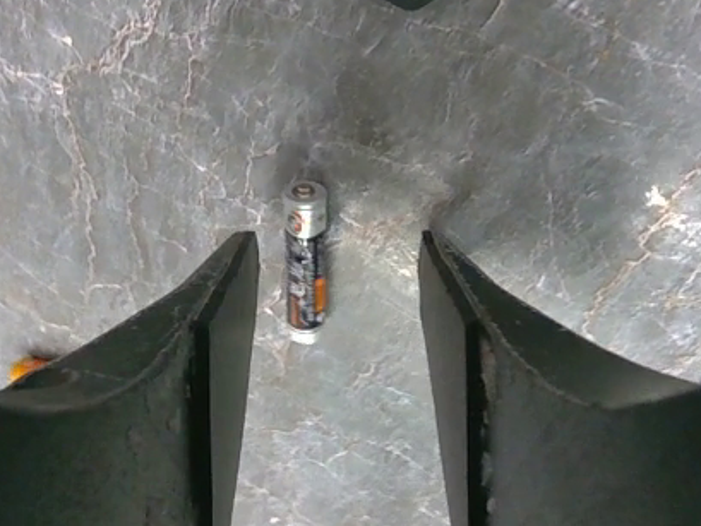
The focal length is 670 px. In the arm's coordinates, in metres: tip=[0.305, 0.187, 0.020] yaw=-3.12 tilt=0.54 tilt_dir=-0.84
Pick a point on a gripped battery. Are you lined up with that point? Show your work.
Gripped battery: pixel (305, 196)
Spot straight below the gripper: (351, 230)
Offset right in the image ~ -0.010 m
Offset up in the image ~ 0.008 m
Image right, in the arm's axes = (cos(yaw), sin(yaw)) = (cos(-3.12), sin(-3.12)) = (-1.000, -0.022)
Image up, in the arm's axes = (-sin(yaw), cos(yaw)) = (0.022, -1.000)
Move = offset right * image right + offset up * image up = -0.010 * (-1.000, -0.022) + 0.008 * (0.022, -1.000) = (0.010, -0.008) m
Goal = tip + move = (0.305, 0.187) + (0.010, -0.008) = (0.315, 0.179) m
Length of the move = sqrt(0.010**2 + (-0.008)**2) = 0.013 m
Lined up (within 0.02 m)? 0.013 < 0.02, so yes
